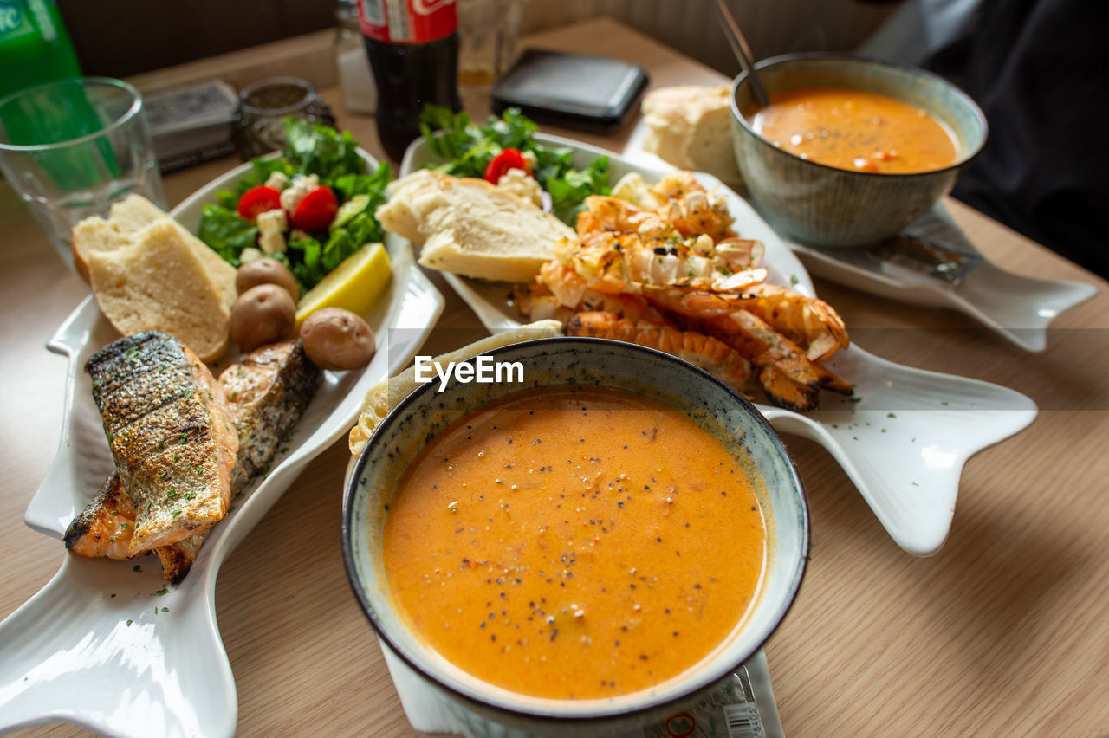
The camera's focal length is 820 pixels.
As the crow flies, the crusty bread piece near (x=409, y=385) to the second bowl of soup near (x=573, y=538) is 8.2 cm.
The estimated depth of the second bowl of soup near (x=573, y=538) from the camera is 26.3 cm.
The straight-line distance between the spot at (x=862, y=309) and the spot at (x=626, y=388) is 18.7 cm.
